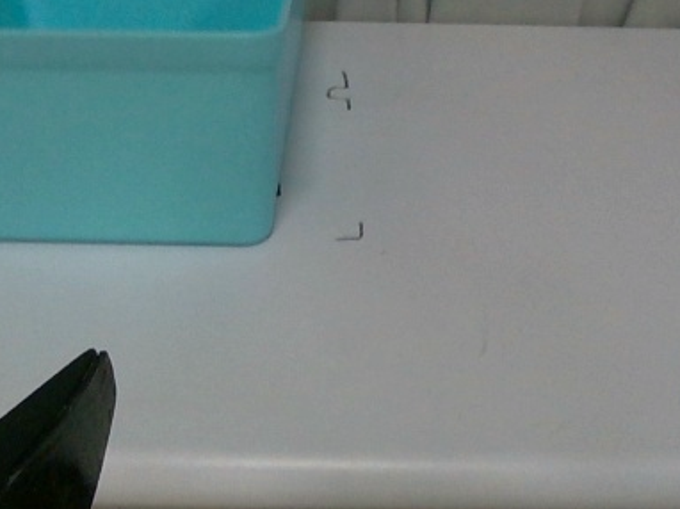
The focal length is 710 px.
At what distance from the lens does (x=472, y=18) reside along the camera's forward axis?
0.610m

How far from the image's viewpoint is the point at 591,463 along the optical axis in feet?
0.876

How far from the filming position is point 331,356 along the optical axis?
303 millimetres

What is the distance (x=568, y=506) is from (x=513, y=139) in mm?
288

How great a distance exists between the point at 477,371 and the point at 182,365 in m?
0.123

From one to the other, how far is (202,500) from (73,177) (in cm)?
15.7

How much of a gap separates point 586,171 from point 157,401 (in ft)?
1.003

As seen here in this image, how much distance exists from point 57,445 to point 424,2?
1.876ft

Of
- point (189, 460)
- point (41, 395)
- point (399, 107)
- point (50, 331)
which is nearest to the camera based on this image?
point (41, 395)

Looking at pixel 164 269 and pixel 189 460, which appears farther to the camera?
pixel 164 269

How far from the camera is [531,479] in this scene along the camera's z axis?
264 mm

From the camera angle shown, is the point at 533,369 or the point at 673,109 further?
the point at 673,109

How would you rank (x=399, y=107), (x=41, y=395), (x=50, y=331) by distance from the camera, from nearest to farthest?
1. (x=41, y=395)
2. (x=50, y=331)
3. (x=399, y=107)

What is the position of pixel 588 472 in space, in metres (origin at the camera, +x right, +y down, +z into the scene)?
(0.090, 0.079, 0.265)

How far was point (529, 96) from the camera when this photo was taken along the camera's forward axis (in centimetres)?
54.7

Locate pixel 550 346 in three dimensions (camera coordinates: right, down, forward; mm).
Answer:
(91, 39, 314)

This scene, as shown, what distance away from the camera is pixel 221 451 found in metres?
0.265

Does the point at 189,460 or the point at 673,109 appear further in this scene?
the point at 673,109

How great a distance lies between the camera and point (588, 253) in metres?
0.372

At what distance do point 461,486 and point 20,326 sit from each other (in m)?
0.199

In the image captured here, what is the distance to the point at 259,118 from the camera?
305 mm

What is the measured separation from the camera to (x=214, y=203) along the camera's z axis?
0.334 meters

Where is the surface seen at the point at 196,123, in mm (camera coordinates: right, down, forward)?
(-63, -57, 306)
